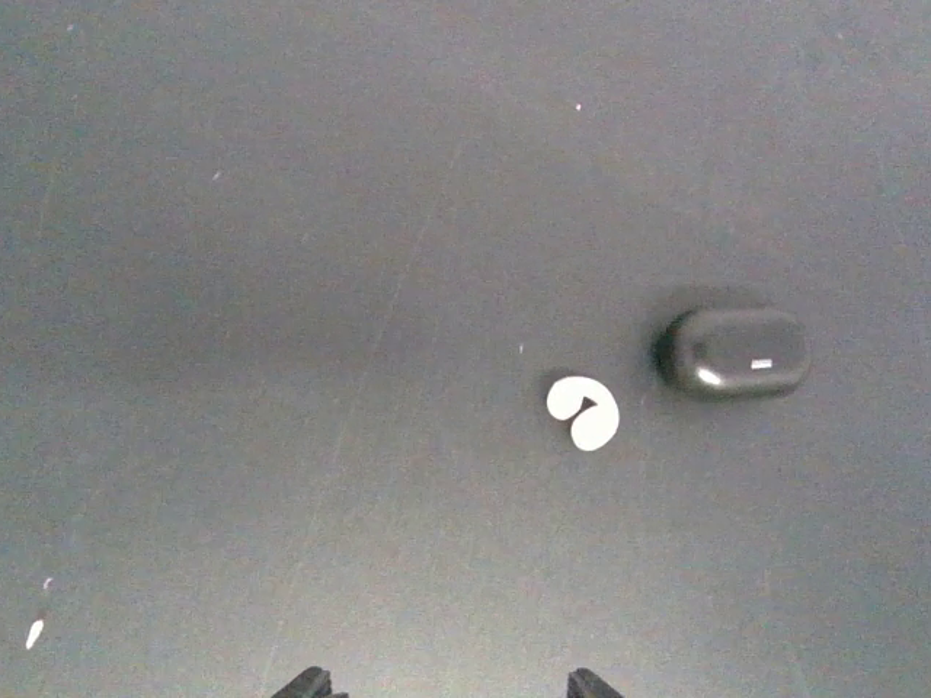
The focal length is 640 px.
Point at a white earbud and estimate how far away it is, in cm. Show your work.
Location: (592, 429)
Edge pixels: (561, 379), (609, 439)
Apparent span = sqrt((609 - 561)^2 + (439 - 379)^2) = 77 px
Actual span ≈ 2.9 cm
Depth = focal length * actual span / apparent span = 640 * 2.9 / 77 = 24.1 cm
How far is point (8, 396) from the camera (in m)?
0.197
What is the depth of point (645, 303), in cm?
26.4
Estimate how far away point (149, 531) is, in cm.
19.9
